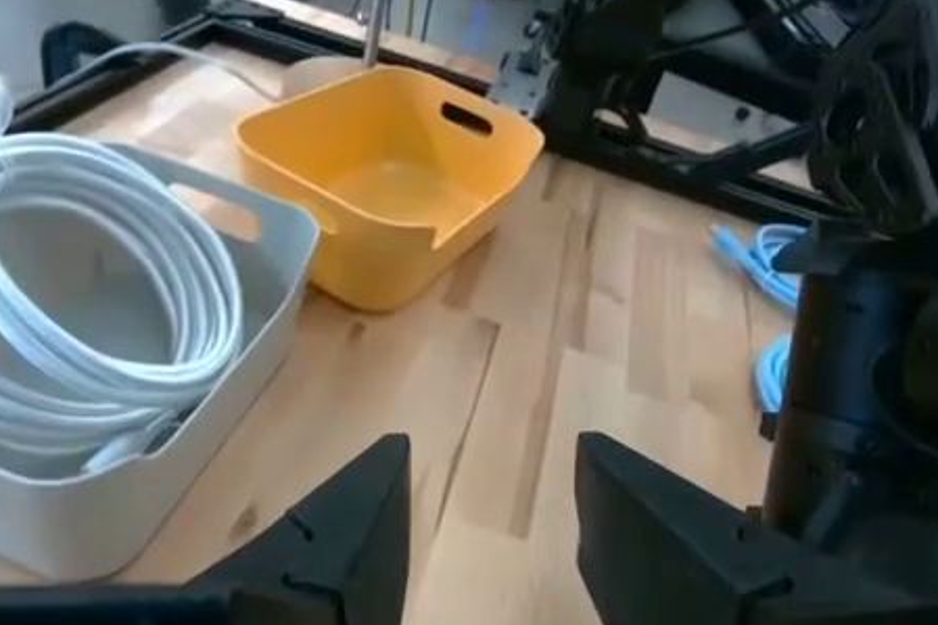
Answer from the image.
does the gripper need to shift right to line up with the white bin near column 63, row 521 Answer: no
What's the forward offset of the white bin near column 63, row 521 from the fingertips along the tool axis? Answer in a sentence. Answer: Along where the gripper points, the separation between its tips and the white bin near column 63, row 521 is 10.0 cm.
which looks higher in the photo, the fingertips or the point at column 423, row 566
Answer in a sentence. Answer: The fingertips are higher in the photo.
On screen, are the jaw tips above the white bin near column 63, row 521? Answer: Yes.
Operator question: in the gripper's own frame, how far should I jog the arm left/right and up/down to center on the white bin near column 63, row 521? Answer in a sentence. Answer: Aligning the claw with the white bin near column 63, row 521 in the gripper's frame takes 13.9 cm to the left and 8.3 cm down.
